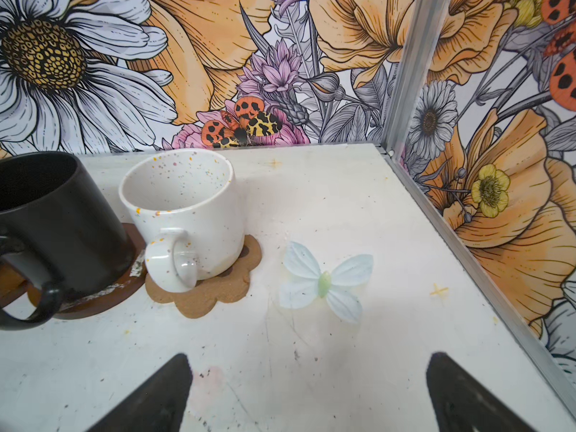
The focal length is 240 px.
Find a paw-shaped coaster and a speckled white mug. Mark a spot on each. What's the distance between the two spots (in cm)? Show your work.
Paw-shaped coaster: at (226, 288), depth ≈ 24.2 cm
Speckled white mug: at (178, 191), depth ≈ 25.1 cm
Gap in the image plane ≈ 10.7 cm
Depth gap = 25.1 − 24.2 = 0.9 cm
Straight-line distance = √(gap in the image plane² + depth gap²) = √(10.7² + 0.9²) = 10.7 cm
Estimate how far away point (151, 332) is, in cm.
21.8
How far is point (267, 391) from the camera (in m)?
0.192
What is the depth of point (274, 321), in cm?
23.0
